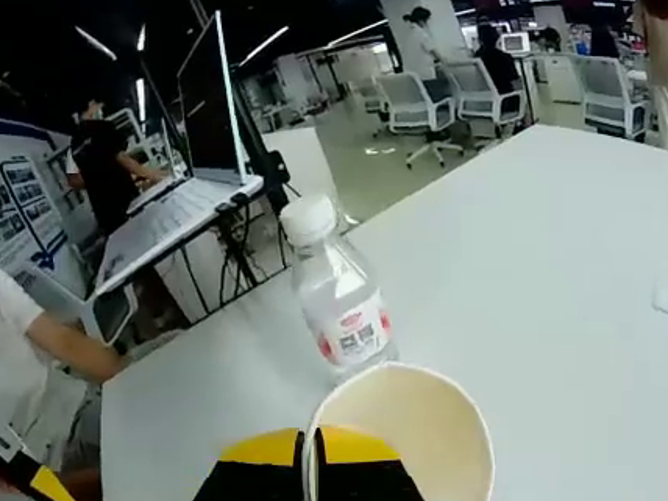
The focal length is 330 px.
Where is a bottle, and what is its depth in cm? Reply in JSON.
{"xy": [341, 302], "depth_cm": 19.7}
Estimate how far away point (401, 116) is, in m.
2.679
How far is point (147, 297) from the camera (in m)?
1.814
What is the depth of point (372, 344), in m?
0.216
